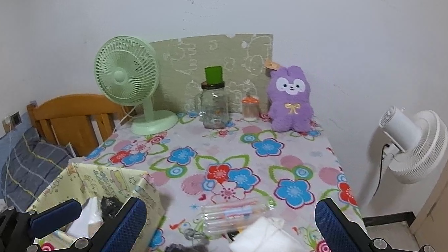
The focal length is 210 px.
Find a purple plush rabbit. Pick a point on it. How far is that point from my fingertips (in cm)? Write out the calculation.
Where the fingertips would meet: pixel (231, 198), depth: about 12.9 cm
Purple plush rabbit: pixel (291, 98), depth: about 57.2 cm
Ahead = object depth - fingertip depth = 57.2 - 12.9 = 44.3 cm
Right of the fingertips: about 18.0 cm
Down from the fingertips: about -16.2 cm
Straight-line distance = sqrt(ahead^2 + right^2 + down^2) = sqrt(44.3^2 + 18.0^2 + (-16.2)^2) = 50.5 cm
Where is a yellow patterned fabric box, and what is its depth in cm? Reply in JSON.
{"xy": [116, 180], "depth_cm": 30.9}
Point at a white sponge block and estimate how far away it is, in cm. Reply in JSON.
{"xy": [270, 249], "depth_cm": 22.3}
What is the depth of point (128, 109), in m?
0.767
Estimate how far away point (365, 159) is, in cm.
76.3
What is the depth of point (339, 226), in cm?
8.1
